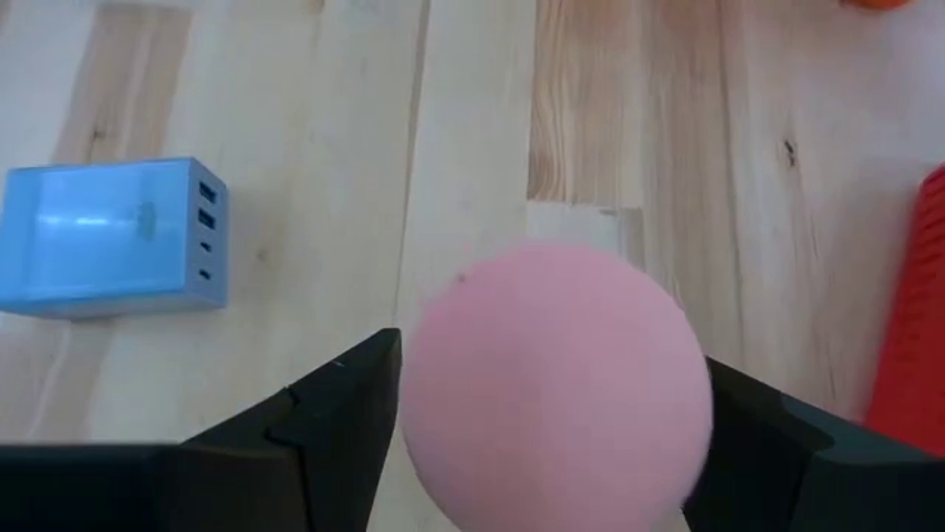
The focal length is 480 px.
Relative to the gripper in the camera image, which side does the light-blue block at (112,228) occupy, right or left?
left
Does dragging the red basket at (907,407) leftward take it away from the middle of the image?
no
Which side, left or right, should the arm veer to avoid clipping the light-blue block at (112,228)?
right
